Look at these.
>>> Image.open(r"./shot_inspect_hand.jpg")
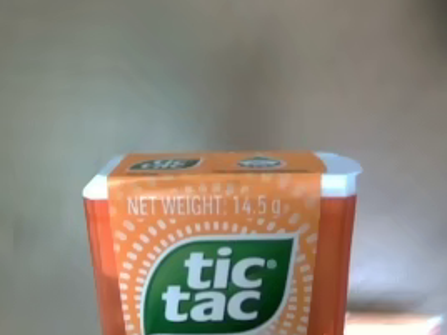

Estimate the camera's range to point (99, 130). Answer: approximately 0.198 meters
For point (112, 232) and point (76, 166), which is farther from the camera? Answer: point (76, 166)
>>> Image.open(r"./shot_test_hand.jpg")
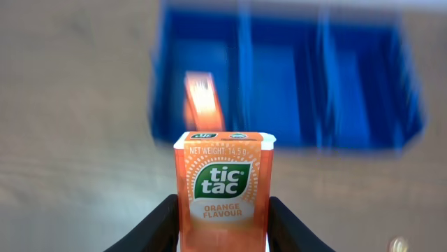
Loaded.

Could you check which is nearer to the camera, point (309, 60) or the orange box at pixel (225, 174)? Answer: the orange box at pixel (225, 174)
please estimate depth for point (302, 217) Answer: approximately 0.290 meters
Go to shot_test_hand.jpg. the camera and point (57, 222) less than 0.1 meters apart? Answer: nope
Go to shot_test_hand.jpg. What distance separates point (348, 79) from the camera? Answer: approximately 0.339 meters
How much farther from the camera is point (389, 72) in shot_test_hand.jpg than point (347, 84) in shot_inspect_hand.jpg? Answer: 0.084 meters
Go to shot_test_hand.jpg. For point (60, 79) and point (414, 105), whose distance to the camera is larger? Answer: point (60, 79)
